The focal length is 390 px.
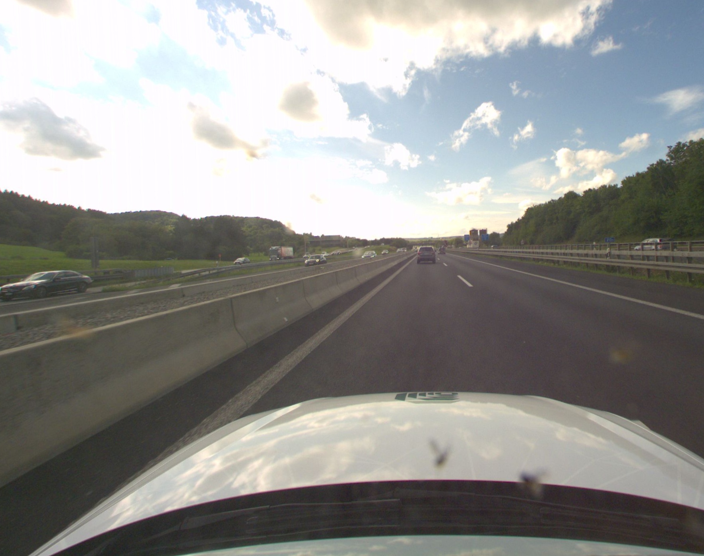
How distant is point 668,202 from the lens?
40.1 metres

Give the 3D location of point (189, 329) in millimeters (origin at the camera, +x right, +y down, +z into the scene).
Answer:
(-1982, 627, 5446)

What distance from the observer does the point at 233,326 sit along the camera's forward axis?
21.3 ft

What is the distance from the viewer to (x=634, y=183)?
60.3 metres

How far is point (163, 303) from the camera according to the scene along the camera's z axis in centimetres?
831

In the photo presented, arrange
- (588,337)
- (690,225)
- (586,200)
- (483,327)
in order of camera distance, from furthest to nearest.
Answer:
(586,200) → (690,225) → (483,327) → (588,337)

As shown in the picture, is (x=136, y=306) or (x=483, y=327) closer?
(x=483, y=327)

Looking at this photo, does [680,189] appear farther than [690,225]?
Yes

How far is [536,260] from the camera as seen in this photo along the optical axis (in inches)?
1294

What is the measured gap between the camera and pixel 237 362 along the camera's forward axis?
5.80m

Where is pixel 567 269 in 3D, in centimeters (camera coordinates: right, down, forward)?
(1319, -44, 2157)

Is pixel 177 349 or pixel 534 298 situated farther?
pixel 534 298

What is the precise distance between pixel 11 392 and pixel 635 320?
868 centimetres

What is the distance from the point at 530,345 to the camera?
5583 millimetres

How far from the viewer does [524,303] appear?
9.58 metres

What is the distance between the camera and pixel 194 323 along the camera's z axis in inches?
217

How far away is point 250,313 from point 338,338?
1.54 metres

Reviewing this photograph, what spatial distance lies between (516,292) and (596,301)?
116 inches

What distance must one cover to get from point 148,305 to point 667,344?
29.1 ft

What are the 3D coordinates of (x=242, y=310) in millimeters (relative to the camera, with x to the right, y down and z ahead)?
(-1709, 495, 6830)

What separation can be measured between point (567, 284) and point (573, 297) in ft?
11.4

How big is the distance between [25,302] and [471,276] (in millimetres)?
21972

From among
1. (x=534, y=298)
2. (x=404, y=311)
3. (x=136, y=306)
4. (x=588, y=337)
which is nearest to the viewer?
(x=588, y=337)
